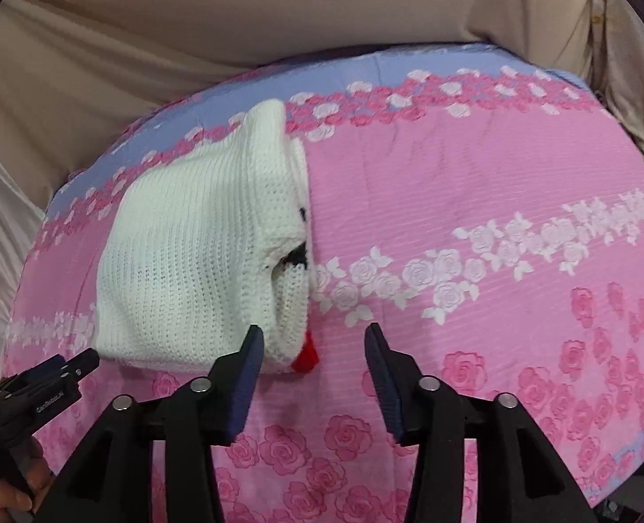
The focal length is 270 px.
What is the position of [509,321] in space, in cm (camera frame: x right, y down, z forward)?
(14.5, 4.5, 17.1)

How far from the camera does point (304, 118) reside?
1.141ft

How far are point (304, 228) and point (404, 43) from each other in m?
0.518

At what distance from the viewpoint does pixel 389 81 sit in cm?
35.5

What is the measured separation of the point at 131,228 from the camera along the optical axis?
22.4 cm

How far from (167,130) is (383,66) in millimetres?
448

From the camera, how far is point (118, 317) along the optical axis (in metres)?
0.199

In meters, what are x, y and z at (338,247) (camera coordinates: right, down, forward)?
(0.014, -0.012, 0.236)

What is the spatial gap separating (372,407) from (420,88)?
0.414 meters

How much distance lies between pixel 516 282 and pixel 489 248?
0.038m

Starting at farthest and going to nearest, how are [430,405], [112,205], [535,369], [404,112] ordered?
[112,205] > [404,112] > [535,369] > [430,405]

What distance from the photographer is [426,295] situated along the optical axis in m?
0.198

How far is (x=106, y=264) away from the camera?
0.700 ft

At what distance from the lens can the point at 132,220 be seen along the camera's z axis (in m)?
0.230

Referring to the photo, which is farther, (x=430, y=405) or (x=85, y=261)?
(x=85, y=261)

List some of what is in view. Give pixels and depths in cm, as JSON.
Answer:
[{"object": "pink cloth", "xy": [467, 214], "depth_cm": 22.2}]

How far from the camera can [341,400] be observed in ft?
0.576

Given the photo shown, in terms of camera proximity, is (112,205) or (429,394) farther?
(112,205)
